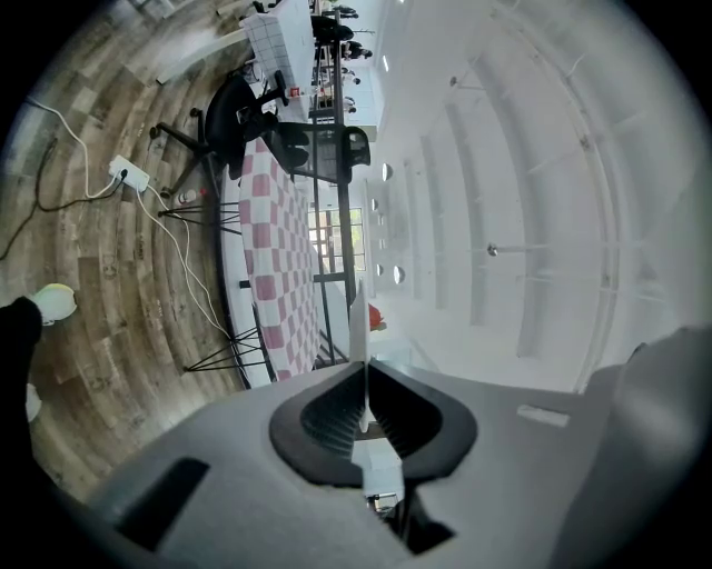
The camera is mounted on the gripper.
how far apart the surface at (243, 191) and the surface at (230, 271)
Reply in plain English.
Around 94.6 centimeters, point to point.
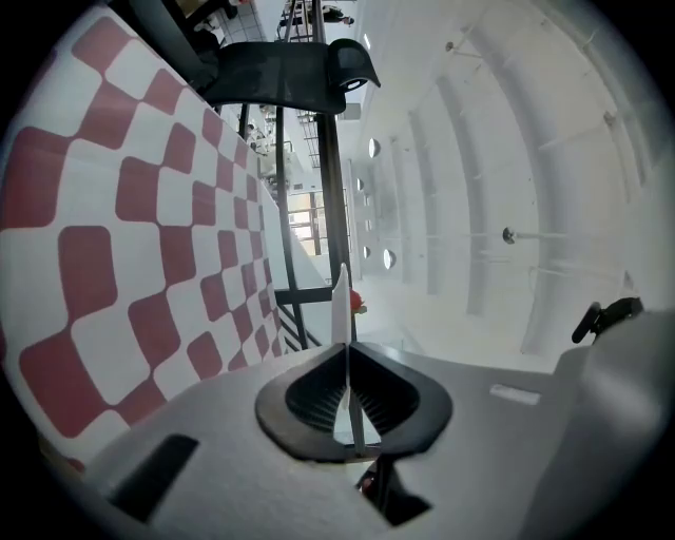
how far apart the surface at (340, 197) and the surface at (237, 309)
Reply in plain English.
Around 53.8 centimeters, point to point.
